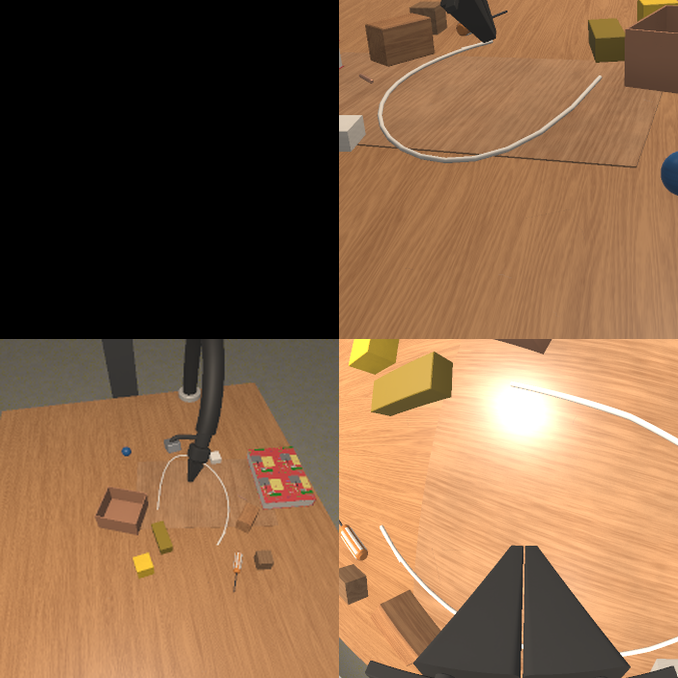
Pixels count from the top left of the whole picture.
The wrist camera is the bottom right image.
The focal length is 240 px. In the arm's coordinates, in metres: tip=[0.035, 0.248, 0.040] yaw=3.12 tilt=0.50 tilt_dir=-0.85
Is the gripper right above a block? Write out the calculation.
Block: pixel (414, 385)
Going straight down, the gripper lands at: (552, 529)
Offset right in the image ≈ -0.115 m
Offset up in the image ≈ 0.115 m
Image right, in the arm's axes = (cos(yaw), sin(yaw)) = (cos(3.12), sin(3.12)) = (-1.000, 0.022)
Image up, in the arm's axes = (-sin(yaw), cos(yaw)) = (-0.022, -1.000)
Move = offset right × image right + offset up × image up = -0.115 × (-1.000, 0.022) + 0.115 × (-0.022, -1.000) = (0.112, -0.118) m
Goal = tip + move = (0.035, 0.248) + (0.112, -0.118) = (0.147, 0.130) m
Length of the move = √(0.112² + (-0.118)²) = 0.163 m
Lined up (within 0.02 m)? 0.163 ≥ 0.02, so no
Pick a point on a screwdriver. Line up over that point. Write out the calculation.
Screwdriver: pixel (351, 540)
Going straight down, the gripper lands at: (552, 529)
Offset right in the image ≈ -0.258 m
Offset up in the image ≈ -0.049 m
Image right, in the arm's axes = (cos(yaw), sin(yaw)) = (cos(3.12), sin(3.12)) = (-1.000, 0.022)
Image up, in the arm's axes = (-sin(yaw), cos(yaw)) = (-0.022, -1.000)
Move = offset right × image right + offset up × image up = -0.258 × (-1.000, 0.022) + (-0.049) × (-0.022, -1.000) = (0.259, 0.043) m
Goal = tip + move = (0.035, 0.248) + (0.259, 0.043) = (0.294, 0.291) m
Length of the move = √(0.259² + 0.043²) = 0.263 m
Lined up before moving (within 0.02 m)? 0.263 ≥ 0.02, so no
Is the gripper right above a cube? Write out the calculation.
Cube: pixel (375, 348)
Going straight down, the gripper lands at: (552, 529)
Offset right in the image ≈ -0.189 m
Offset up in the image ≈ 0.178 m
Image right, in the arm's axes = (cos(yaw), sin(yaw)) = (cos(3.12), sin(3.12)) = (-1.000, 0.022)
Image up, in the arm's axes = (-sin(yaw), cos(yaw)) = (-0.022, -1.000)
Move = offset right × image right + offset up × image up = -0.189 × (-1.000, 0.022) + 0.178 × (-0.022, -1.000) = (0.185, -0.182) m
Goal = tip + move = (0.035, 0.248) + (0.185, -0.182) = (0.220, 0.066) m
Length of the move = √(0.185² + (-0.182)²) = 0.260 m
Lined up (within 0.02 m)? 0.260 ≥ 0.02, so no
